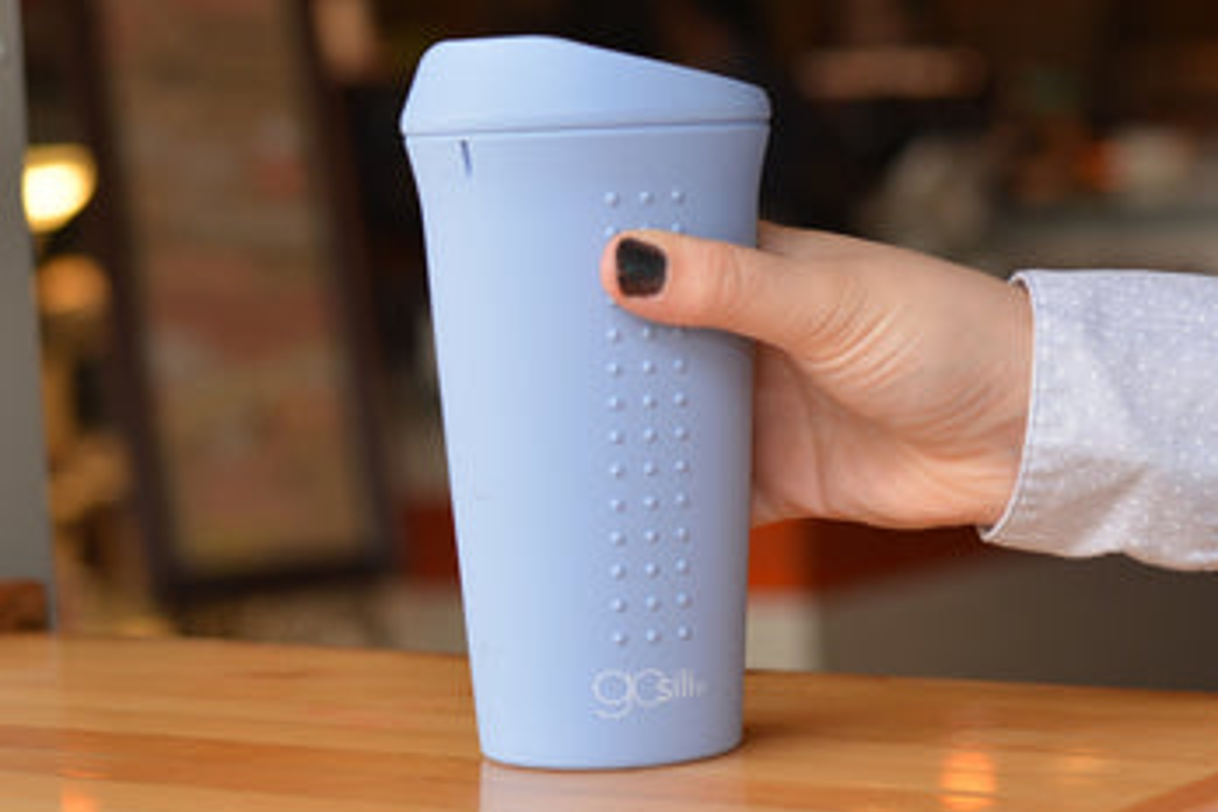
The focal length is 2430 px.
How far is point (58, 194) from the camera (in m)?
3.81
